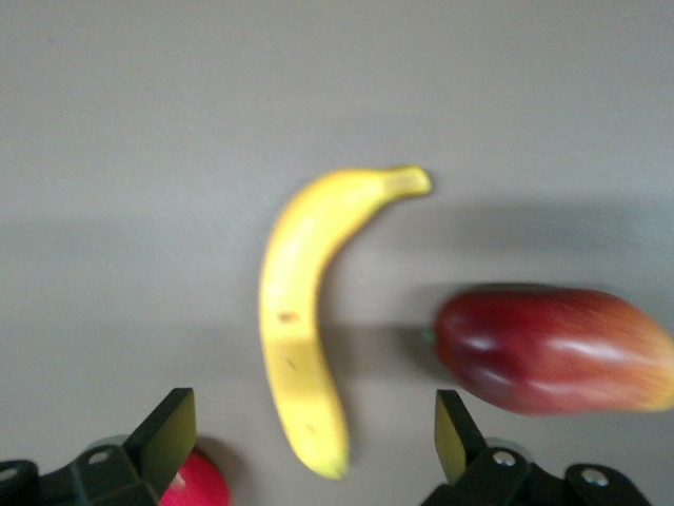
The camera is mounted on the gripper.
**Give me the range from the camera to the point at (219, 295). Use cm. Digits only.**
27.1

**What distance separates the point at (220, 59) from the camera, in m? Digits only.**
0.259

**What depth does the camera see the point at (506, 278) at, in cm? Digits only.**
23.9

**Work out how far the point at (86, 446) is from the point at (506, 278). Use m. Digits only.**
0.314

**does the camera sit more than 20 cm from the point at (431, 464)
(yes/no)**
Yes

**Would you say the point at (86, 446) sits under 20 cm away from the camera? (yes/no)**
No

